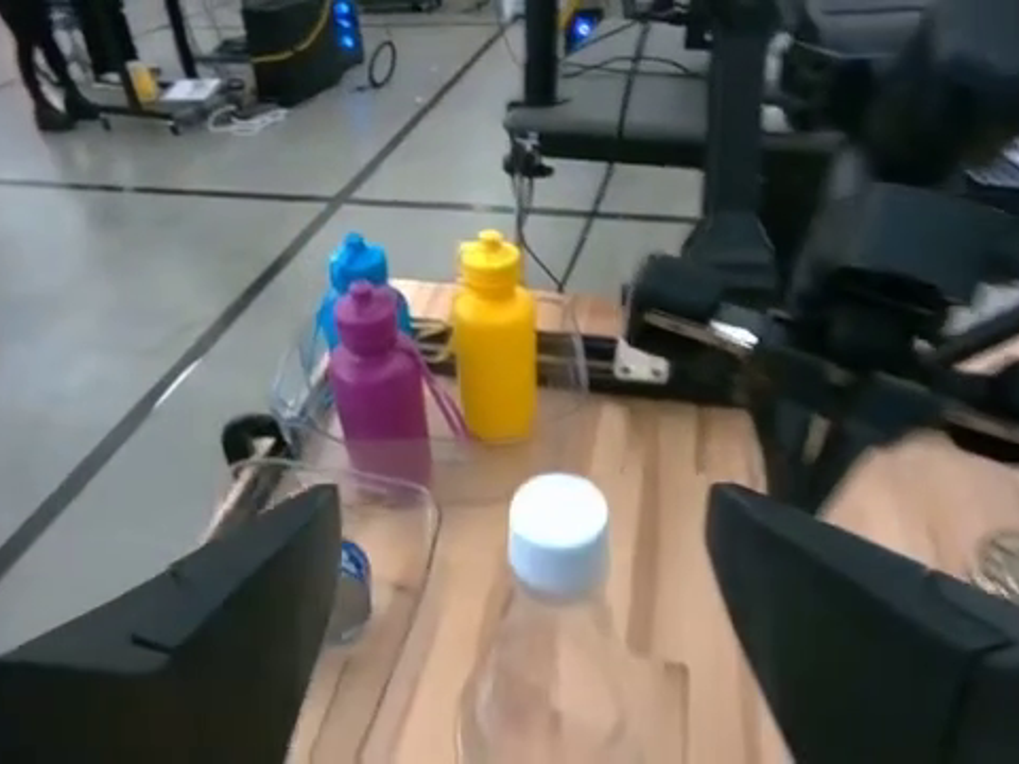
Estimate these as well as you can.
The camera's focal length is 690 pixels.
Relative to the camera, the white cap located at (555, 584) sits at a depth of 205 millimetres.
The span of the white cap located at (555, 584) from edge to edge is 29 millimetres.
